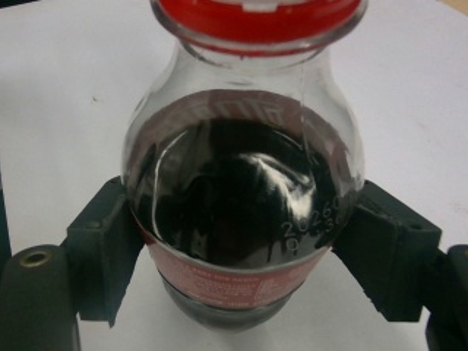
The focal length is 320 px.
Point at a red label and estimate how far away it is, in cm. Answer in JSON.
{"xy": [231, 290], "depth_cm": 8.1}
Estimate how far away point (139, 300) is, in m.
0.18
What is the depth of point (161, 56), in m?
0.31
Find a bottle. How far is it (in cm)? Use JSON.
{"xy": [243, 177], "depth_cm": 6.8}
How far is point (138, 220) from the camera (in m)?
0.08
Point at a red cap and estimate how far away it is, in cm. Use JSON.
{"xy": [243, 21], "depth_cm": 4.8}
